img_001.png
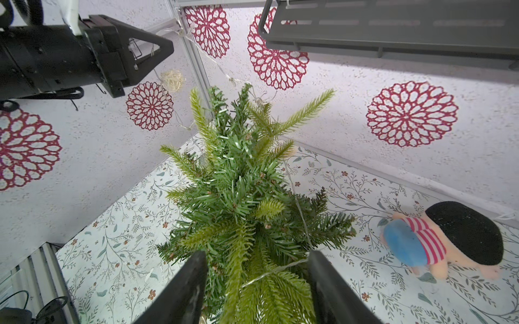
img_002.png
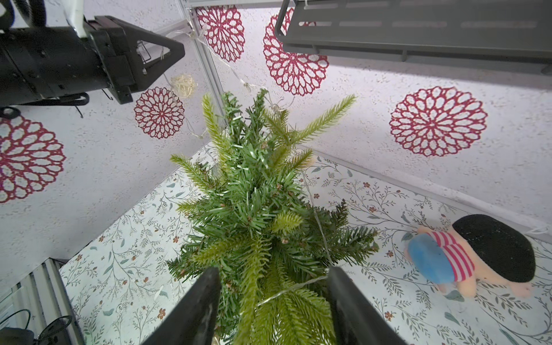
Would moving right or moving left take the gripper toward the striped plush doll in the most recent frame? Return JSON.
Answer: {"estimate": "right"}
